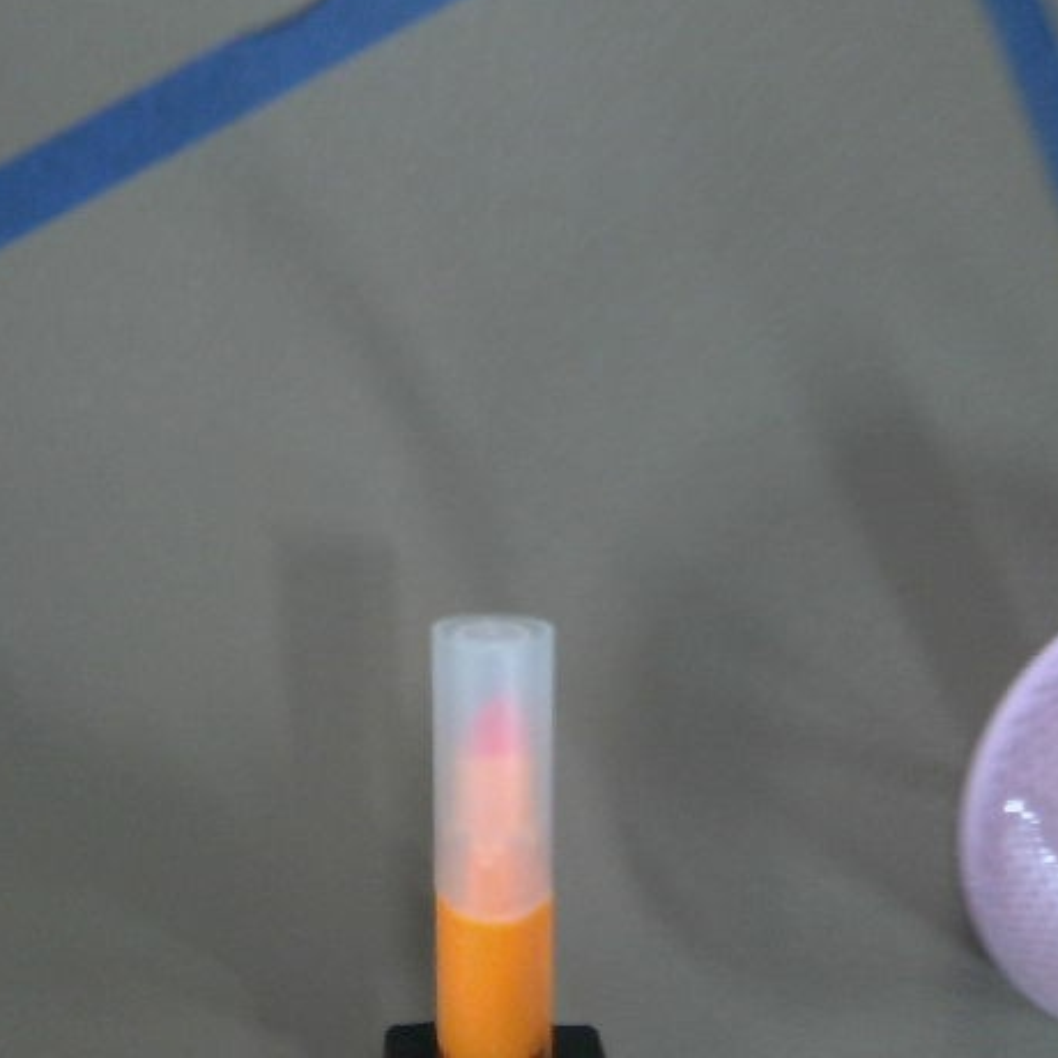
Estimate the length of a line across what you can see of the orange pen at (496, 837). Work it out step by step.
Physical size ≈ 1.5 cm
Edges: (435, 837), (550, 837)
Apparent size = 550 − 435 = 115 px
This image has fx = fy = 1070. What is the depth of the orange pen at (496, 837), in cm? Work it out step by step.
Distance from the camera = focal length × physical size / apparent size = 1070 × 1.5 / 115 = 14.0 cm
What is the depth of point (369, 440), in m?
0.187
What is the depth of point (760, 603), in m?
0.197
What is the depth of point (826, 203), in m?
0.192
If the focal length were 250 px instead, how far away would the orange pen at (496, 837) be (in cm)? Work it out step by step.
Distance from the camera = focal length × physical size / apparent size = 250 × 1.5 / 115 = 3.3 cm
